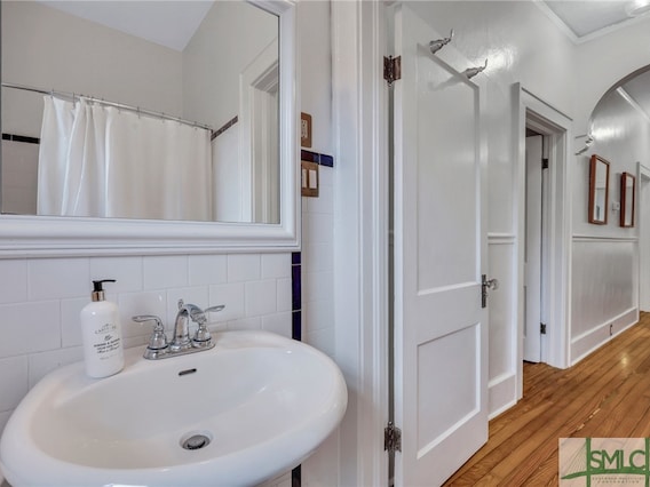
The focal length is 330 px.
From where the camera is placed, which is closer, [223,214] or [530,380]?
[223,214]

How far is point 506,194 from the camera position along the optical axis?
82.2 inches

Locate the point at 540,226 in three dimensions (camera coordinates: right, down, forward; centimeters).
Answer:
(168, -13, 267)

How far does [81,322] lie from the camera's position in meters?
0.63

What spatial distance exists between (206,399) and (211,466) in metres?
0.38

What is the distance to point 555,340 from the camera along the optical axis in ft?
8.70

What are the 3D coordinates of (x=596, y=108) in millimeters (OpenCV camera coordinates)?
(2191, -1098, 2793)

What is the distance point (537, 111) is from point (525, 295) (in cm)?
140

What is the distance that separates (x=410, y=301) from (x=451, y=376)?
0.48 meters

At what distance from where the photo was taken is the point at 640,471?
1565mm

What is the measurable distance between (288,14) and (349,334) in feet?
3.49

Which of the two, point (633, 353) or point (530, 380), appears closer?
point (530, 380)

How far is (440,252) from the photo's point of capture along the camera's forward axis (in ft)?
4.48

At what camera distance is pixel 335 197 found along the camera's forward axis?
119 centimetres

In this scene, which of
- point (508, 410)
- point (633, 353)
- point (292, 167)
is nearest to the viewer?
point (292, 167)

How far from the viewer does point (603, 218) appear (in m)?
3.29

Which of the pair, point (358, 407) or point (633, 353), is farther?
point (633, 353)

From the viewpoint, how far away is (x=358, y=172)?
1.12m

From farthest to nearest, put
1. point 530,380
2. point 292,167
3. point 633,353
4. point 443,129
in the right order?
point 633,353
point 530,380
point 443,129
point 292,167

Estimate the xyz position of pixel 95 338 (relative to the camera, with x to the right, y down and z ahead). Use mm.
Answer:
(-450, 187, 628)

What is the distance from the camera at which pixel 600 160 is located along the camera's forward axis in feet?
10.4

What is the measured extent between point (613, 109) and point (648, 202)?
2.09 meters

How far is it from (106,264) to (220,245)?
27 centimetres
